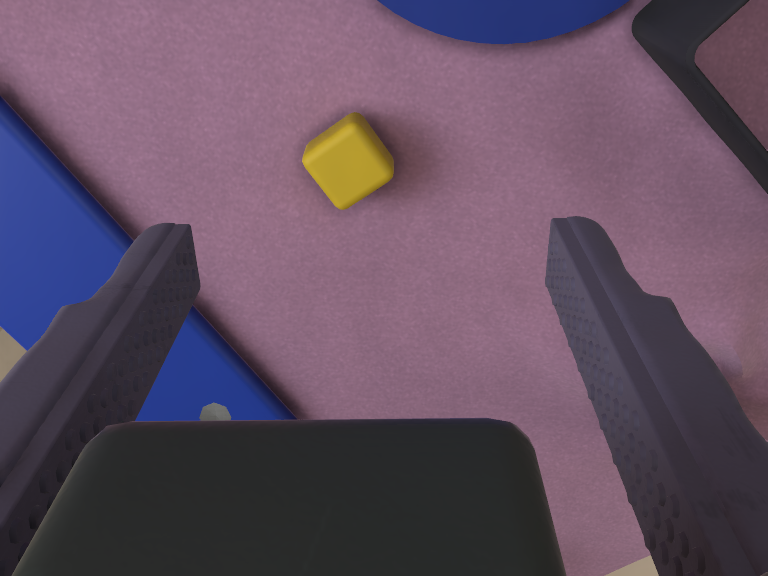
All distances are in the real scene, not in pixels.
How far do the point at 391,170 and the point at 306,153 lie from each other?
41 millimetres

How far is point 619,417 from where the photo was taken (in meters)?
0.114

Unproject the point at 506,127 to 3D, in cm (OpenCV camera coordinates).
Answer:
(6.0, -7.9, 35.6)

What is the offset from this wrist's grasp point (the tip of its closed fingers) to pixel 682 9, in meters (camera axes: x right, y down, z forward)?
(0.123, -0.104, 0.123)

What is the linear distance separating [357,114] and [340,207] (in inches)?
1.76

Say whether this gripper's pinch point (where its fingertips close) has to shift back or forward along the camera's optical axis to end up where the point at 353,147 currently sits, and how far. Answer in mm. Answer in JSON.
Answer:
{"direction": "forward", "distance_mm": 166}

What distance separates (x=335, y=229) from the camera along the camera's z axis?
1.256ft

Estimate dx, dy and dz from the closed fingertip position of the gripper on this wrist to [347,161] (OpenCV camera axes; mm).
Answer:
(-14, -51, 170)

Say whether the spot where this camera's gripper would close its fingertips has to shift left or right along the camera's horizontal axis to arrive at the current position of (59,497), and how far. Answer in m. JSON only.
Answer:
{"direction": "left", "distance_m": 0.017}

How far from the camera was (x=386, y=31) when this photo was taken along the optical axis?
33.5 cm

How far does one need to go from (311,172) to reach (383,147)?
3.8 centimetres

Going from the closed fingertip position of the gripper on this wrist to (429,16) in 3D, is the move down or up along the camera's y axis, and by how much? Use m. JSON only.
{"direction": "up", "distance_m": 0.113}

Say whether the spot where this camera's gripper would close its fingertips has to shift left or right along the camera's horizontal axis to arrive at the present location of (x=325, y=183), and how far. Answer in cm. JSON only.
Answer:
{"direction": "left", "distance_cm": 2.5}

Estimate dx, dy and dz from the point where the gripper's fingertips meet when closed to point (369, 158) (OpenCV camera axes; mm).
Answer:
(-4, -52, 169)

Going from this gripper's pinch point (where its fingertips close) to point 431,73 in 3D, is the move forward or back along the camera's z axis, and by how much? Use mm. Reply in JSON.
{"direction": "forward", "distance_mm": 176}

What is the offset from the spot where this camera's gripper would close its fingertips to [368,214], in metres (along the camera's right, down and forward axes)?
(-0.005, -0.030, 0.210)

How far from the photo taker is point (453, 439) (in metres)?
0.048

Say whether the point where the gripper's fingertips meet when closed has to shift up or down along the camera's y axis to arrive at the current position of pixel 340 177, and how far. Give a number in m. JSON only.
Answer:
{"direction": "up", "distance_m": 0.044}

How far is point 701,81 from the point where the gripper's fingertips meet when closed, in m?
0.175

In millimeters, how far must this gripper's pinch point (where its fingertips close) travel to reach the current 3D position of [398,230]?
216
